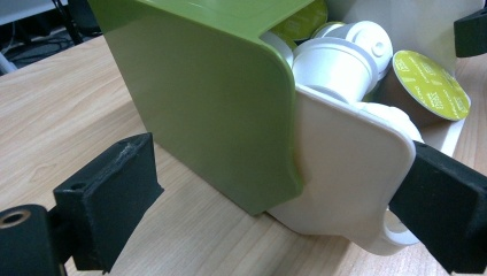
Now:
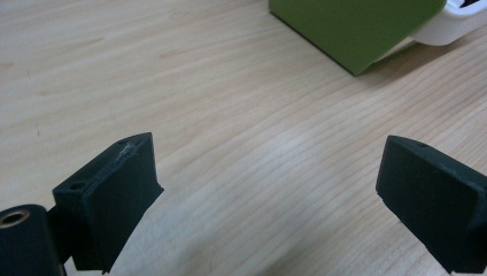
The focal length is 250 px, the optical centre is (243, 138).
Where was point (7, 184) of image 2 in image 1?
out of view
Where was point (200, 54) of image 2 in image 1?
hidden
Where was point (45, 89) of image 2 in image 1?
out of view
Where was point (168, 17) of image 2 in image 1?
[28, 180]
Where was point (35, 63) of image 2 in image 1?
out of view
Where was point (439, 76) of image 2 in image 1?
hidden
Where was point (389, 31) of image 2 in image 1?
[264, 194]
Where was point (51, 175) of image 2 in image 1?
out of view
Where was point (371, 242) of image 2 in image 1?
out of view
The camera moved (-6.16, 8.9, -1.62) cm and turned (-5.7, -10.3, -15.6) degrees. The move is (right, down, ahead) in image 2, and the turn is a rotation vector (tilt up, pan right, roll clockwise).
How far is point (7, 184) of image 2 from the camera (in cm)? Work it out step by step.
Match in image 1: out of view, so can't triangulate
Estimated depth ≈ 14.0 cm
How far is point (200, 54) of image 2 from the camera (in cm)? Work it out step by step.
Match in image 1: hidden, so can't triangulate
Estimated depth ≈ 21.0 cm
